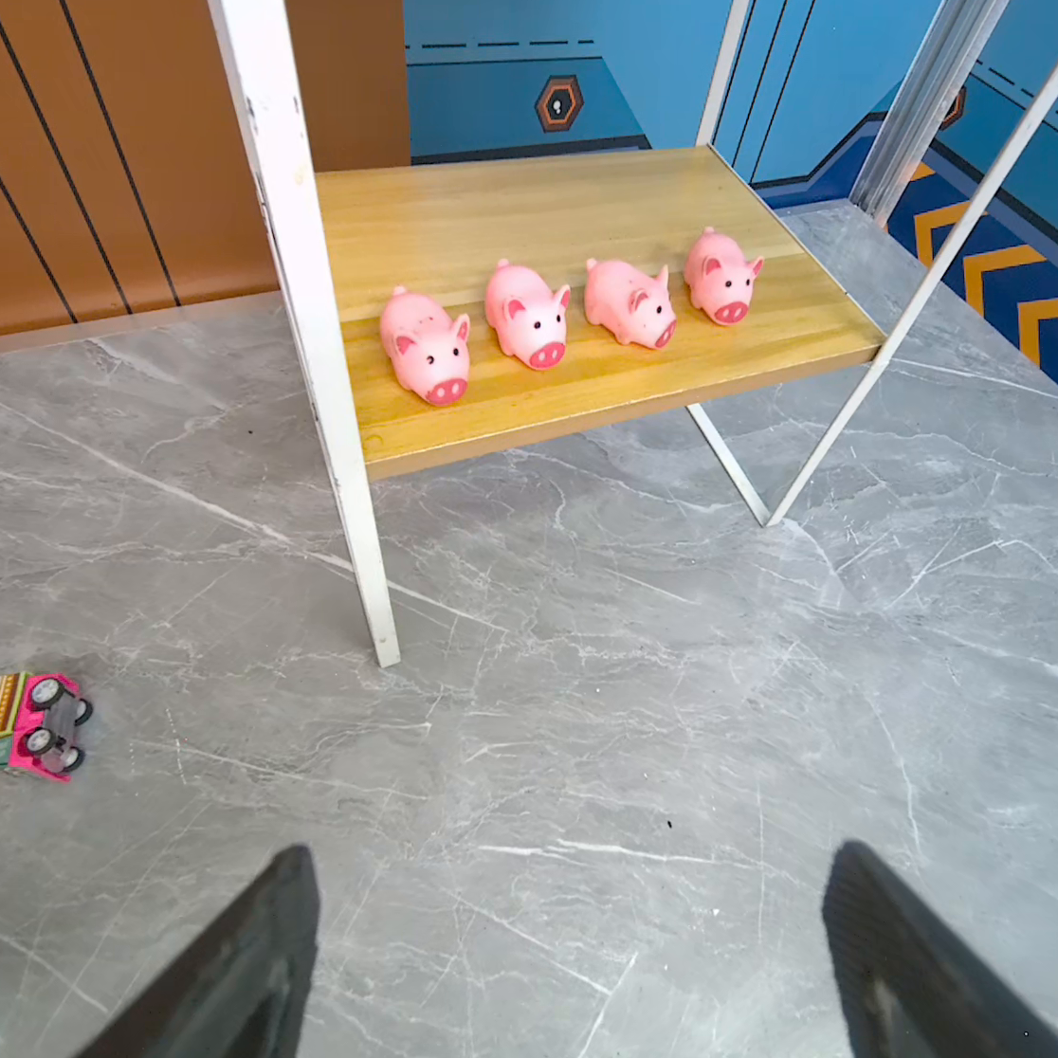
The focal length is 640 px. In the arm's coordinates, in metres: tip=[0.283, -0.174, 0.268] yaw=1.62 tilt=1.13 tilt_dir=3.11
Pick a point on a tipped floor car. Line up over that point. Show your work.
Tipped floor car: pixel (37, 724)
Going straight down, the gripper lands at: (482, 994)
Gap right in the image ≈ -0.218 m
Gap up in the image ≈ 0.098 m
Image right, in the arm's axes = (cos(yaw), sin(yaw)) = (cos(1.62), sin(1.62)) = (-0.049, 0.999)
Image up, in the arm's axes = (-sin(yaw), cos(yaw)) = (-0.999, -0.049)
Move = gap right * image right + gap up * image up = -0.218 * (-0.049, 0.999) + 0.098 * (-0.999, -0.049) = (-0.087, -0.223) m
Target = tip + move = (0.283, -0.174) + (-0.087, -0.223) = (0.196, -0.397) m
Distance to move = sqrt((-0.087)^2 + (-0.223)^2) = 0.239 m
Lined up to begin with (within 0.02 m)? 0.239 >= 0.02, so no
